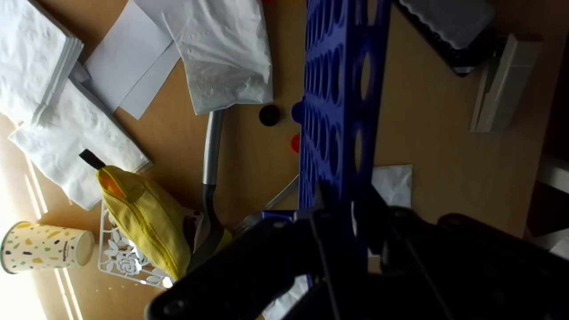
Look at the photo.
Q: Suppose the frame gets spun around a half turn. Would the speckled cup then be to the right or left of the yellow pouch?
A: right
Q: In the picture, is moving to the yellow pouch from the centre a move away from or towards the left edge?
A: towards
Q: To widen the gap between the white openwork trivet and the black disc by nudging only the black disc, which side of the black disc do you touch, right or left, in the camera's view?
A: left
Q: If the goal is to get the speckled cup nearer the photo's vertical midline, should I tap its left or right side?
A: left
Q: Which side of the black disc, left or right, should a spoon go if it must sit between the black disc and the white openwork trivet in the picture?
A: left
